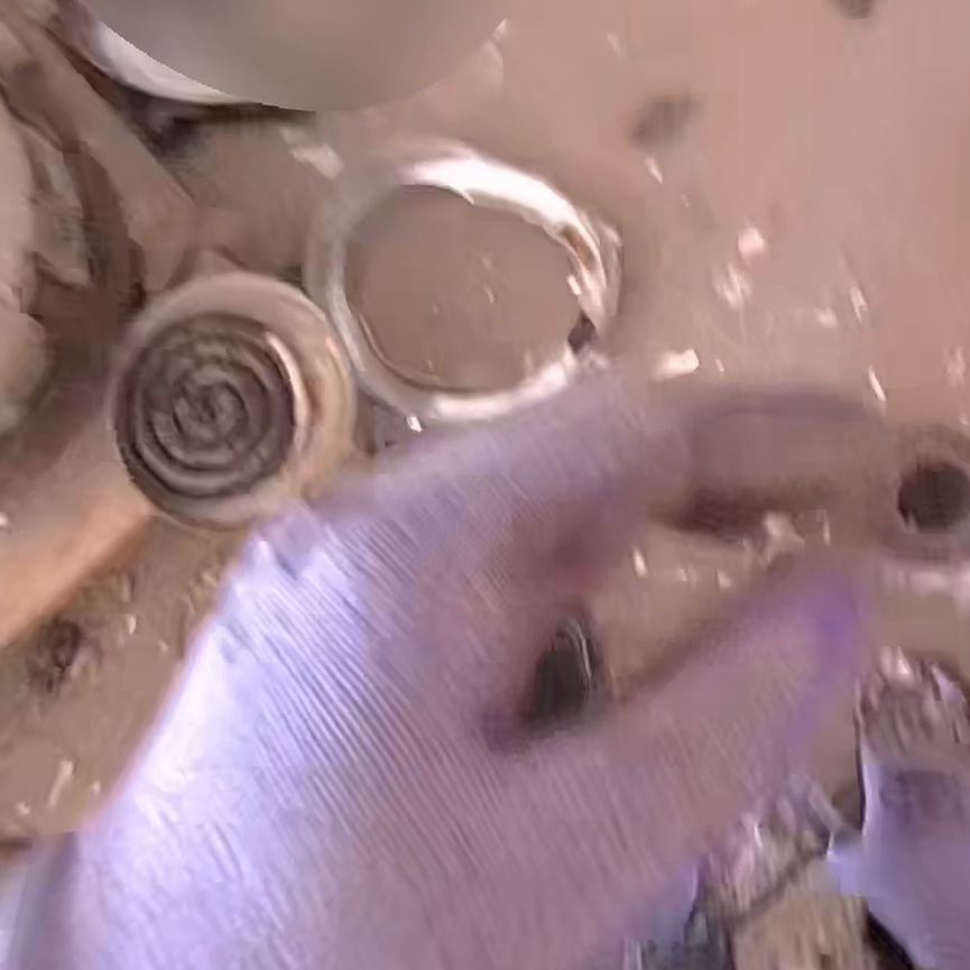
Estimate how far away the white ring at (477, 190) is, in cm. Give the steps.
Edges: (303, 280), (621, 280)
Physical size ≈ 22.5 cm
Size in pixels = 621 - 303 = 318 px
Focal length ≈ 870 px
Distance from the camera = focal length × physical size / size in pixels = 870 × 22.5 / 318 = 61.6 cm
